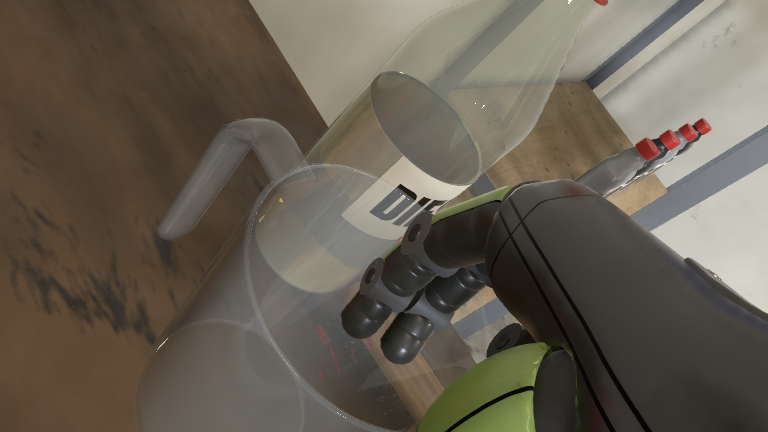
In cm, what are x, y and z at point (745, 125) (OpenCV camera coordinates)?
(122.8, -30.7, 198.8)

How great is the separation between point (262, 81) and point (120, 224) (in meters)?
0.200

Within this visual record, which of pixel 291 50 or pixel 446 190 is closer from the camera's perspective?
pixel 446 190

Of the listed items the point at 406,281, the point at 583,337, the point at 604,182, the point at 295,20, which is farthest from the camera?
the point at 604,182

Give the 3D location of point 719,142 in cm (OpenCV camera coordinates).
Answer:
(117.2, -25.7, 204.5)

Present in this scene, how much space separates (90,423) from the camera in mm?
277

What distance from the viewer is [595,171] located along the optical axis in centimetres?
109.5

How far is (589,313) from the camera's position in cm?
9.5

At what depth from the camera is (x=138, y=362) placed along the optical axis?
306 mm

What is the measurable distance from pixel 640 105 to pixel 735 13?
1.347 feet

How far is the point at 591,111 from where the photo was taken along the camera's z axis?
5.618 feet

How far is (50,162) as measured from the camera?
0.337m

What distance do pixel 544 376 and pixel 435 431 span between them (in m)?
0.023

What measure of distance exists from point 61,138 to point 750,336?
368 millimetres

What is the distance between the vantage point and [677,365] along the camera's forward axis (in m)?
0.077

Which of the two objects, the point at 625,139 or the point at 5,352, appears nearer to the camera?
the point at 5,352

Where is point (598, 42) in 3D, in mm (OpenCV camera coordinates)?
(567, -458, 1546)

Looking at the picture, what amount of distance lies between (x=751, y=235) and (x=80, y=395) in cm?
226.6

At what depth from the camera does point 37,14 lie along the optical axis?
1.272ft

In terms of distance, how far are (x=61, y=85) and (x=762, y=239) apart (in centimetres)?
224.6

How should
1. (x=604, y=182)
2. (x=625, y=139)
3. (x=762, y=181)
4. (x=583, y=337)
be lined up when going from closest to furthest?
(x=583, y=337), (x=604, y=182), (x=625, y=139), (x=762, y=181)

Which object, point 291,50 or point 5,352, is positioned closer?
point 5,352

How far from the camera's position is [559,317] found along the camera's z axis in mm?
100
